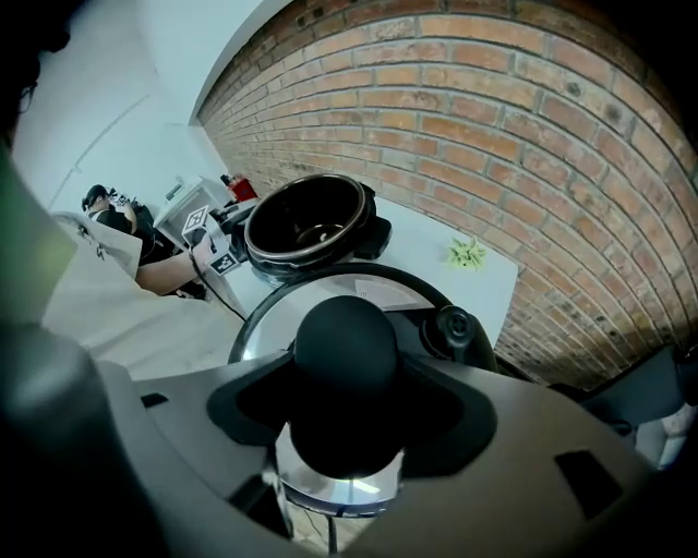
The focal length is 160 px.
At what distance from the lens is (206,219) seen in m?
0.259

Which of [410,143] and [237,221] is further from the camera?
[410,143]

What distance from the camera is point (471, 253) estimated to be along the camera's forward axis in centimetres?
32.4

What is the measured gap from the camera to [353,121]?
1.278ft

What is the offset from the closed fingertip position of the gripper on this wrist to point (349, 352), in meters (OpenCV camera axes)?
(0.006, -0.008, -0.015)

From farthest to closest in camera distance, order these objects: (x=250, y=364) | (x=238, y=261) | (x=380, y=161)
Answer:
(x=380, y=161)
(x=238, y=261)
(x=250, y=364)

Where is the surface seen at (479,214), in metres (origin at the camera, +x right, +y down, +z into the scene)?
(0.347, -0.167, 0.367)

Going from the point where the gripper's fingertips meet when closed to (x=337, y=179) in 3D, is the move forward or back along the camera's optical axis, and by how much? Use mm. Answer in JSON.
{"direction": "forward", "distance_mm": 185}

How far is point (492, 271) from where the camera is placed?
0.362 meters

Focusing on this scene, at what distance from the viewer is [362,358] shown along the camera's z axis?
0.294ft

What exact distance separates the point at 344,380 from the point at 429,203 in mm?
527

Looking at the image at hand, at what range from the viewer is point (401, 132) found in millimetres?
338

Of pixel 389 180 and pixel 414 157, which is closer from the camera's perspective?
pixel 414 157

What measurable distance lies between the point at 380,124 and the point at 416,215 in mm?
293

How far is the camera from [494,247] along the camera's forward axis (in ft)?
1.300

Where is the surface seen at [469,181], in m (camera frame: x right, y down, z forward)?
(0.292, -0.233, 0.324)

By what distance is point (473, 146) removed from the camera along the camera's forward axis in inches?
10.05

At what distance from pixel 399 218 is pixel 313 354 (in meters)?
0.506

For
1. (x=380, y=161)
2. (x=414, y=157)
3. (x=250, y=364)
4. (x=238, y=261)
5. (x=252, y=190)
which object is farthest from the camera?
(x=252, y=190)

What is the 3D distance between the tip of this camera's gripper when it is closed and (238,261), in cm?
31.6

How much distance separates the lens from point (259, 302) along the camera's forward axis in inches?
17.74

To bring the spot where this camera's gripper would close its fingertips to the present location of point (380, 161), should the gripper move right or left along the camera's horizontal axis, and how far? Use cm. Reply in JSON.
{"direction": "right", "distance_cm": 9.8}

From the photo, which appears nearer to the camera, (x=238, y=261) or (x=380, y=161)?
(x=238, y=261)

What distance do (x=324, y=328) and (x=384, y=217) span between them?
1.613ft

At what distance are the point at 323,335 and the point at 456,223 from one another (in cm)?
52.0

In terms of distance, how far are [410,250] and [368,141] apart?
0.358 metres

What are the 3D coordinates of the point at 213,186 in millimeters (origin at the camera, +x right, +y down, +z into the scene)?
(-1927, -1242, 1742)
